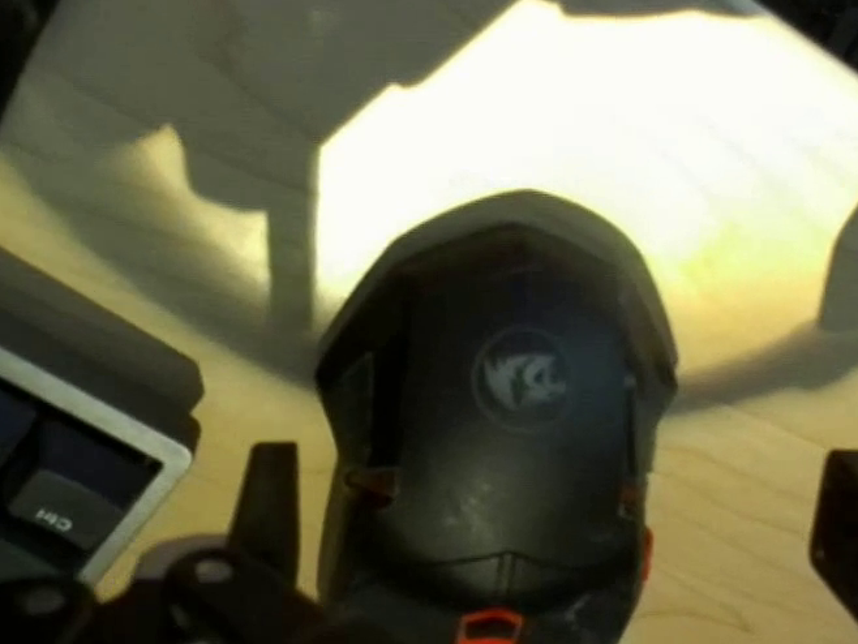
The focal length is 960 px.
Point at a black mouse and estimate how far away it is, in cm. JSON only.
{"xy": [498, 356], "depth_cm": 16.0}
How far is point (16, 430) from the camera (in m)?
0.171
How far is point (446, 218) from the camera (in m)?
0.179
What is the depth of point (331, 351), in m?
0.186
